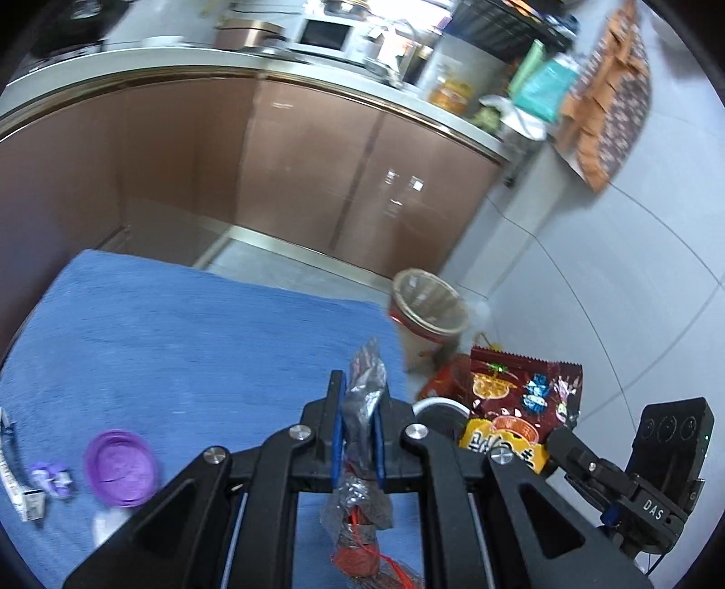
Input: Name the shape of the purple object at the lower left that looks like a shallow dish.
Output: Round
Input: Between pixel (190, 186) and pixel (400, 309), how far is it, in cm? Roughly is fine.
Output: 73 cm
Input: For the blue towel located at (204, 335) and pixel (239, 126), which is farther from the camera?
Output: pixel (239, 126)
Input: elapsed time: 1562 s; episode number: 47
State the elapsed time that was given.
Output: The elapsed time is 1562 s.
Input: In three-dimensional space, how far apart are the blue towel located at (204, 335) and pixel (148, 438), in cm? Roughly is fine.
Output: 15 cm
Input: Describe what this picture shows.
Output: A black robotic gripper holds a clear plastic-wrapped item over a blue cloth in a kitchen with glossy brown cabinets, while a second gripper at the right is next to a dark red snack packet.
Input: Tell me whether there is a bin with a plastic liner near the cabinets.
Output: Yes, a lined bin stands near the cabinets.
